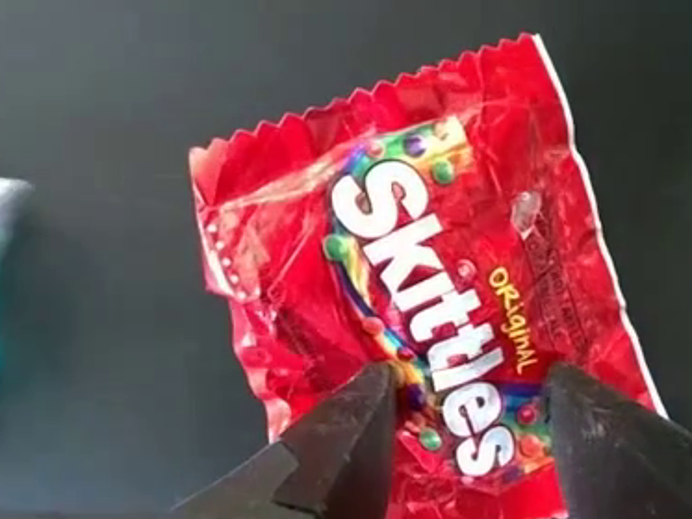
Question: What distance separates pixel (x=351, y=399) from the camera? Answer in meters. Reply in plain English.
Answer: Roughly 0.087 m from the viewpoint.

Question: Compare pixel (x=17, y=49) with pixel (x=633, y=447): which one is closer to the camera? Reply in plain English.
Answer: Pixel (x=633, y=447) is closer.

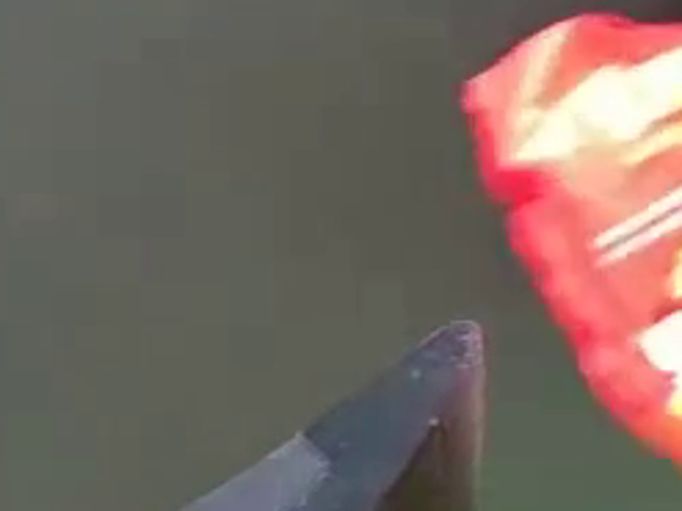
Question: What distance separates pixel (x=56, y=40) from the camera? Answer in meters. Reply in plain English.
Answer: Roughly 0.164 m from the viewpoint.

Question: Compare pixel (x=70, y=327) with pixel (x=4, y=4): which one is closer to the camera? Reply in plain English.
Answer: Pixel (x=4, y=4) is closer.

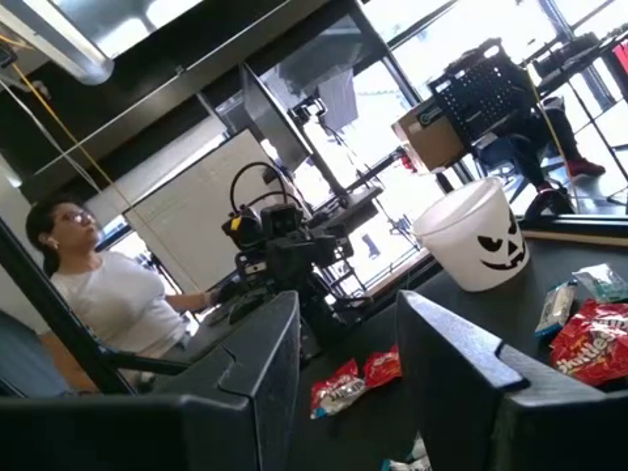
Question: What distance separates pixel (x=121, y=164) from the camera? Answer in meters. Reply in plain English.
Answer: Roughly 3.580 m from the viewpoint.

Question: Compare pixel (x=598, y=141) with pixel (x=450, y=72): which one is closer to the camera? Reply in plain English.
Answer: Pixel (x=450, y=72) is closer.

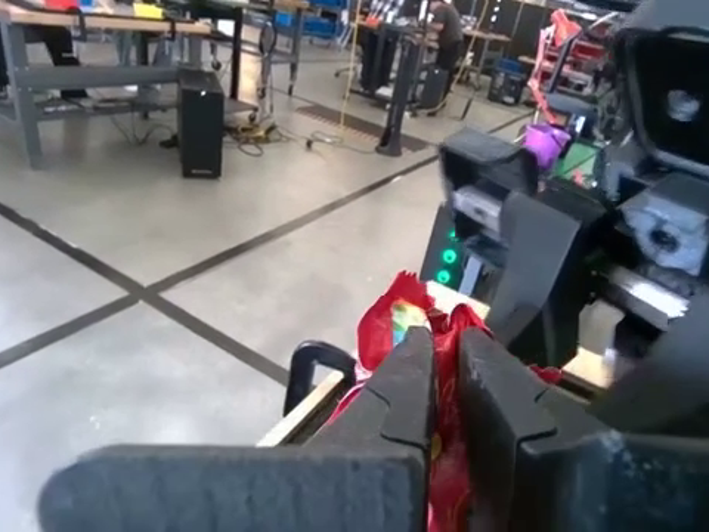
Question: What distance separates pixel (x=175, y=421) from the camera? Answer in meters. Reply in plain English.
Answer: Roughly 1.602 m from the viewpoint.

Question: Compare pixel (x=683, y=284) with pixel (x=14, y=65): which one is closer to the camera? Reply in plain English.
Answer: Pixel (x=683, y=284) is closer.

